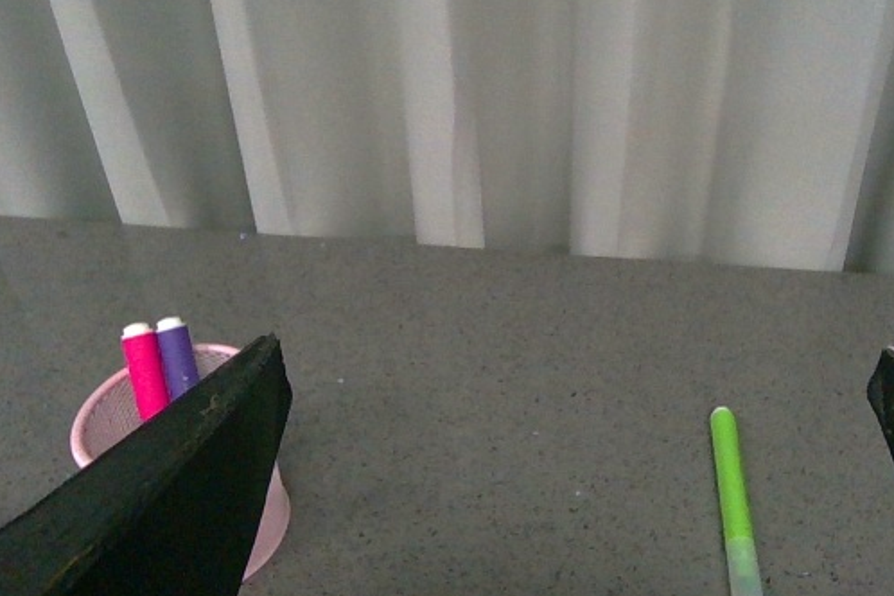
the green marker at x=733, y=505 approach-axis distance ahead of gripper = 18.5 centimetres
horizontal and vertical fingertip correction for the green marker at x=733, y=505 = right 11.7 centimetres, down 27.9 centimetres
